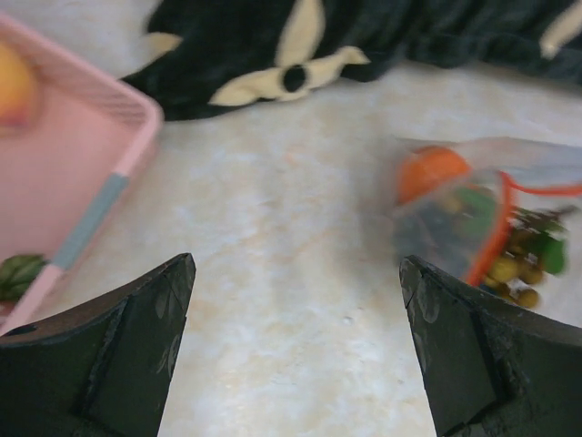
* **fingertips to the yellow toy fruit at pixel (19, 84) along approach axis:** 19cm
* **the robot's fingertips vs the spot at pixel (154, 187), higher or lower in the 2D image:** lower
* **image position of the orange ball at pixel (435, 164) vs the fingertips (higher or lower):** higher
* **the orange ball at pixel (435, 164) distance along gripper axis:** 20cm
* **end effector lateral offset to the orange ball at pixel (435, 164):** 14cm to the right
